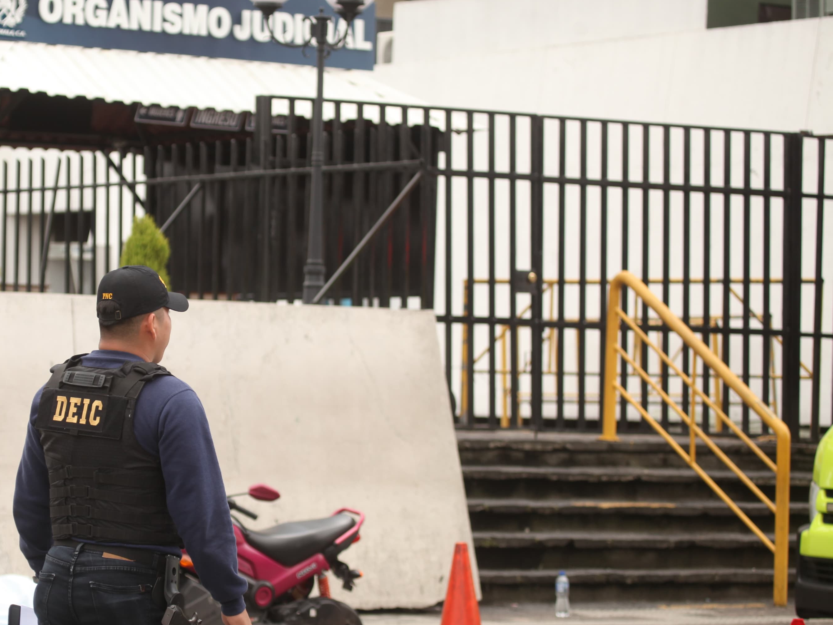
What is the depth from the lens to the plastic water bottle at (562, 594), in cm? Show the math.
Opposite edges: (561, 570), (563, 618)
Real span across the line of sight ≈ 31.3 cm
Apparent span = √((563 − 561)² + (618 − 570)²) = 48 px
Focal length ≈ 3070 px
Distance from the camera = focal length × real span ÷ apparent span = 3070 × 31.3 ÷ 48 = 2001.9 cm
